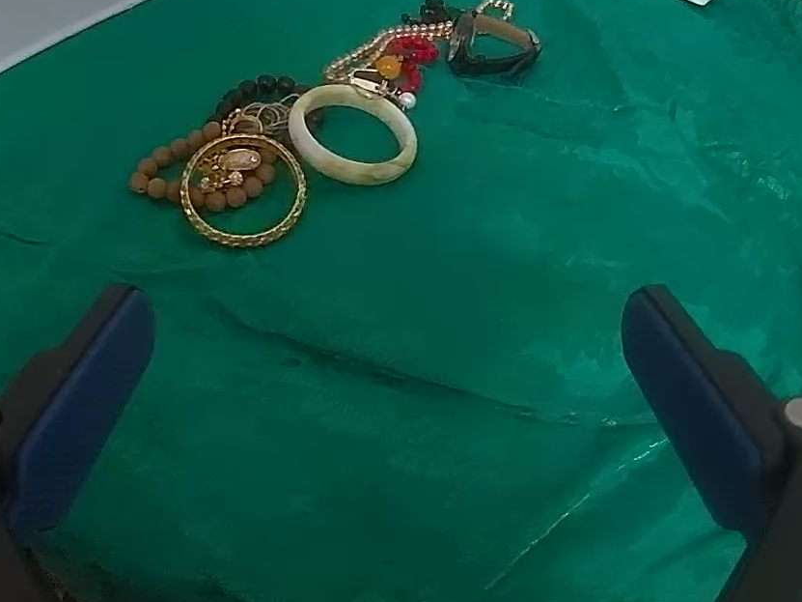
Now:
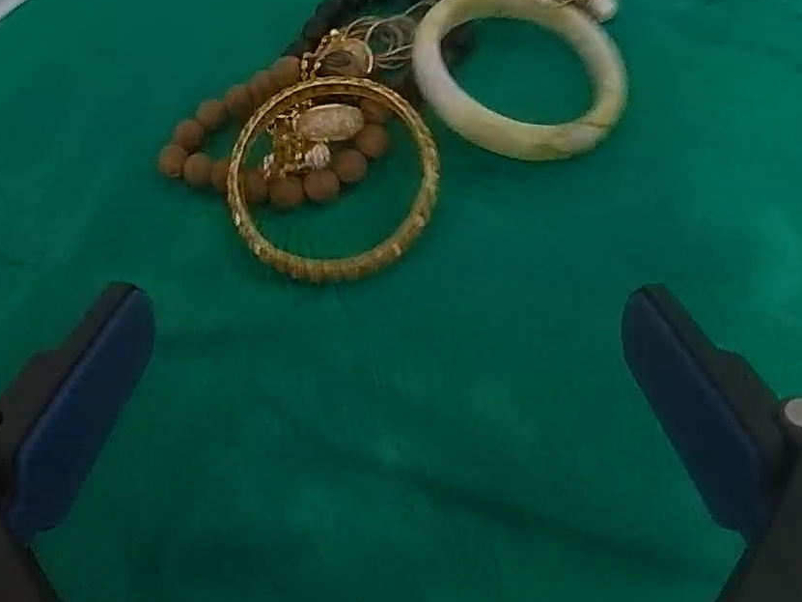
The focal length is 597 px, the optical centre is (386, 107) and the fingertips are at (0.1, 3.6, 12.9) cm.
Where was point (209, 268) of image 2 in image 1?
[171, 241]
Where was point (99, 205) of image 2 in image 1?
[91, 208]
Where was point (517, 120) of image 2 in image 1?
[352, 160]
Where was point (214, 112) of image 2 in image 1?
[164, 155]
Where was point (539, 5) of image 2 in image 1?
[366, 98]
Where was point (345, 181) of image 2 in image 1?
[250, 195]
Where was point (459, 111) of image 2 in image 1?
[317, 155]
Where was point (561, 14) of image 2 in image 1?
[379, 103]
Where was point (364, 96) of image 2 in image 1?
[261, 146]
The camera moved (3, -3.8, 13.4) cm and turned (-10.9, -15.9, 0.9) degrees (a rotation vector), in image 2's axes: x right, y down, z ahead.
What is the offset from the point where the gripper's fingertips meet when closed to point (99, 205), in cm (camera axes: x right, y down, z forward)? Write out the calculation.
Match in image 1: (91, 208)
Lens distortion: too large to triangulate
Estimated depth ≈ 19.9 cm
Right of the camera ≈ -10.5 cm
Down from the camera ≈ 3.6 cm
Offset = (right, down, depth) − fingertips = (-10.5, 3.6, 19.9) − (0.1, 3.6, 12.9) = (-10.6, 0.0, 7.0) cm
Between the fingers? no
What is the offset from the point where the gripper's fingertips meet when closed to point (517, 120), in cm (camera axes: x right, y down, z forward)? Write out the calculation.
Match in image 1: (352, 160)
Lens distortion: small
Corrected for the turn = (352, 160) rotated by (10.9, 15.9, -0.9) degrees = (520, 44)
Disparity in y = 44 − 120 = -76 px
Pixels from centre = 44 − 107 = -63 px
Depth = (focal length × move down − pixels from centre × move ahead) / disparity = (597 × (-3.8) − (-63) × 13.4) / (-76) = (-2268.6 − (-844.2)) / (-76) = -1424.4 / (-76) = 18.7 cm
Right of the camera = (x − centre x) × depth / focal length = (517 − 386) × 18.7 / 597 = 4.1 cm
Down from the camera = (y − centre y) × depth / focal length = (120 − 107) × 18.7 / 597 = 0.4 cm
Offset = (right, down, depth) − fingertips = (4.1, 0.4, 18.7) − (0.1, 3.6, 12.9) = (4.0, -3.2, 5.8) cm
Between the fingers? no
